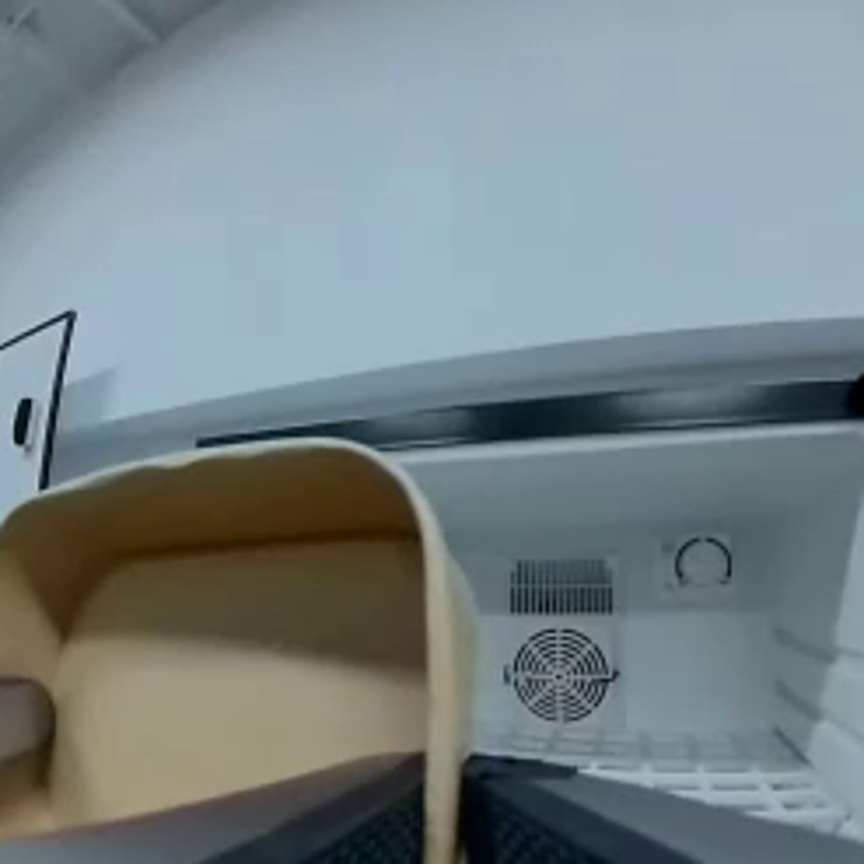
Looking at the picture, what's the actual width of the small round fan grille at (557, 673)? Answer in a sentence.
A gripper closing on the small round fan grille at (557, 673) needs an opening of about 3.2in.

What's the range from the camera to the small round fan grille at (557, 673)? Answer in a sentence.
From the lens, the small round fan grille at (557, 673) is about 17.3in away.

